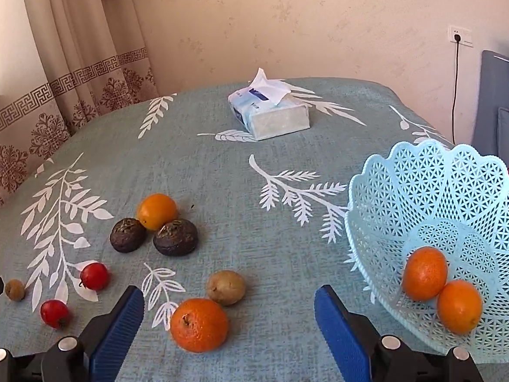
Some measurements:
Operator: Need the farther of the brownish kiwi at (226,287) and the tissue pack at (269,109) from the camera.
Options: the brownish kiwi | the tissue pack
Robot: the tissue pack
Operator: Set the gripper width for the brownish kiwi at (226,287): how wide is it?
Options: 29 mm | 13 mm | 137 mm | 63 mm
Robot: 29 mm
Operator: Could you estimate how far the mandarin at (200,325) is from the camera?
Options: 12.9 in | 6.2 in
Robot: 6.2 in
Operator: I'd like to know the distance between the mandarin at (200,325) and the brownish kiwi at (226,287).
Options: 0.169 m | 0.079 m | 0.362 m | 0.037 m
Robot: 0.037 m
